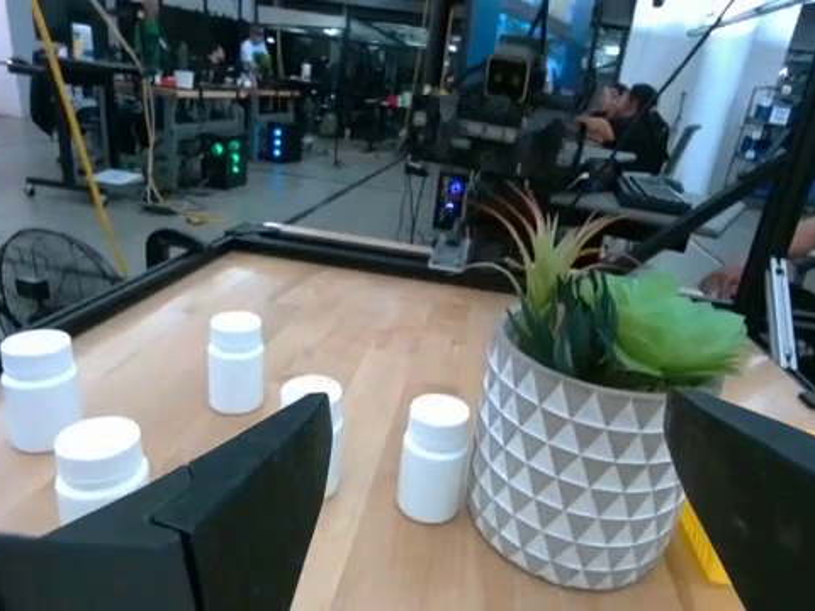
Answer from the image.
In this photo, the way the bottle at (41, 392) must go, left or right, to reach the potted plant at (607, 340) is right.
Carrying the white faceted pot at (578, 498) to the bottle means a horizontal move to the left in the frame.
